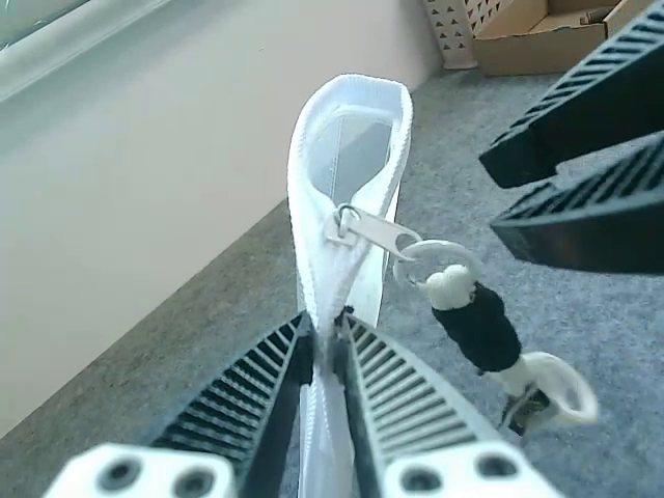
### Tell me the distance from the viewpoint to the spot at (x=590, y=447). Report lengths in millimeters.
The depth is 226 mm.

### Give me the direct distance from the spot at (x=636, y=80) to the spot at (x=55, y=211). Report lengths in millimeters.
approx 476 mm

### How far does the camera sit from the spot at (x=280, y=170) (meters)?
Approximately 0.594 m.

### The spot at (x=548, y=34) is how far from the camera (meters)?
The camera is 0.532 m from the spot at (x=548, y=34).

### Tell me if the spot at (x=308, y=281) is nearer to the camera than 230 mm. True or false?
true

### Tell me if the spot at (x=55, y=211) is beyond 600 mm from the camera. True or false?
false

